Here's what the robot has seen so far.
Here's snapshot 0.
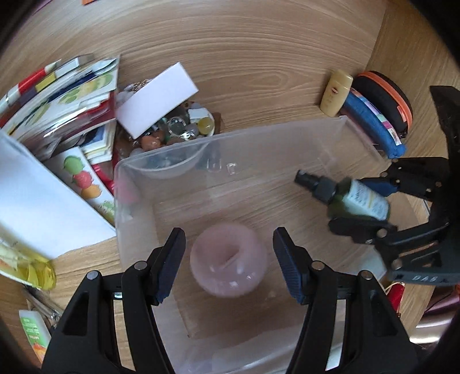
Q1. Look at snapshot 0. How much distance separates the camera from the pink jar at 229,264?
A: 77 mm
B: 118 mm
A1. B

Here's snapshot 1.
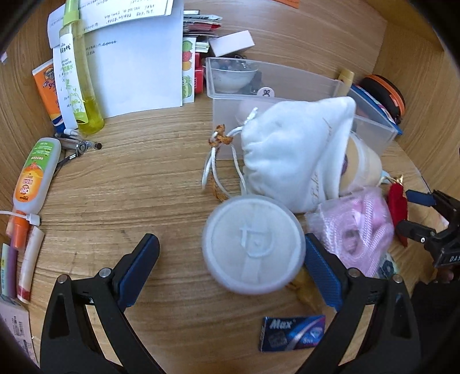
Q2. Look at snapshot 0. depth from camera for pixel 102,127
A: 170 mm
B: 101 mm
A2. B

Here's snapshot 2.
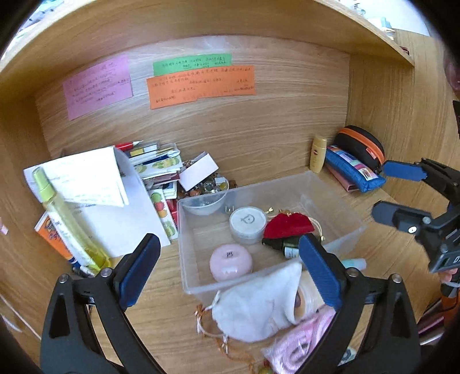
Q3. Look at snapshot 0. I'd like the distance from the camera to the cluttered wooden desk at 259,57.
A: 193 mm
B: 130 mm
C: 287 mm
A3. A

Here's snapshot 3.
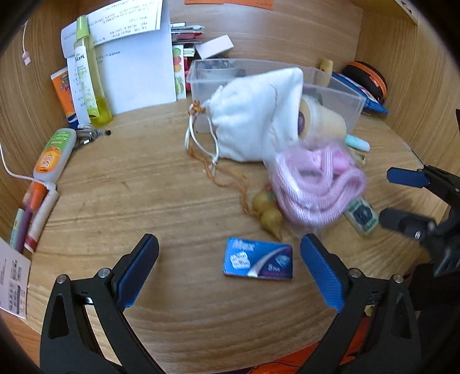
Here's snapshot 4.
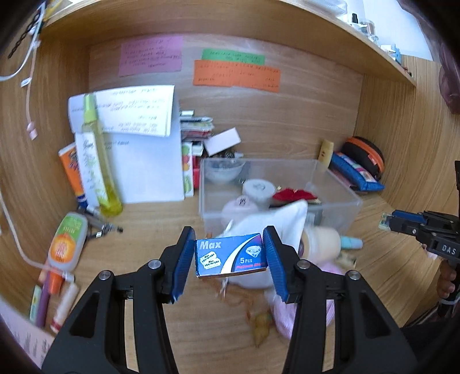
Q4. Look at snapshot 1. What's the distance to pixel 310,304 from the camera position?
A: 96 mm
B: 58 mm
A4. A

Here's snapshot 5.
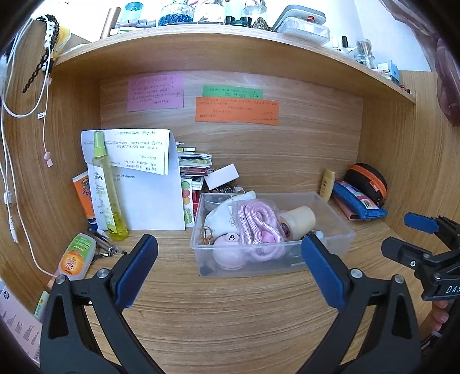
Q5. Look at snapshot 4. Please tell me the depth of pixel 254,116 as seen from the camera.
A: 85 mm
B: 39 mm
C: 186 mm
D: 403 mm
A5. D

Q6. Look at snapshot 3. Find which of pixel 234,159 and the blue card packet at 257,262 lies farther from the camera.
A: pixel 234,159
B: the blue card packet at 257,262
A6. A

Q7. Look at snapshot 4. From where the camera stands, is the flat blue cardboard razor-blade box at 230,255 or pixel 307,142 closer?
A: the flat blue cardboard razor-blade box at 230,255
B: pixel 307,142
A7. A

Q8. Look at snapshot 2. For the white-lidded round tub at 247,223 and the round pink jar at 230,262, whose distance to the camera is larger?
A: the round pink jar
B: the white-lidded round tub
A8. B

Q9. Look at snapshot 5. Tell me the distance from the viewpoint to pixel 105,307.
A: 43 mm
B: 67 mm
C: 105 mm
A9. A

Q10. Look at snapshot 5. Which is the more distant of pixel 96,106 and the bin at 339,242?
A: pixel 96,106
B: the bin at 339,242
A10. A

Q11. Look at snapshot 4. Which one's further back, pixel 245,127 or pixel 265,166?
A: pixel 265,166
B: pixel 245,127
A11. B

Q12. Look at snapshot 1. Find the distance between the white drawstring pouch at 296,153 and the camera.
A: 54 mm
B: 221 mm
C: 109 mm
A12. C

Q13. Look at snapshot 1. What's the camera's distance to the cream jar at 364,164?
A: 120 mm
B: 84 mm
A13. A

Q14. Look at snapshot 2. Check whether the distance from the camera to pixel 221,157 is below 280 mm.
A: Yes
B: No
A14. B

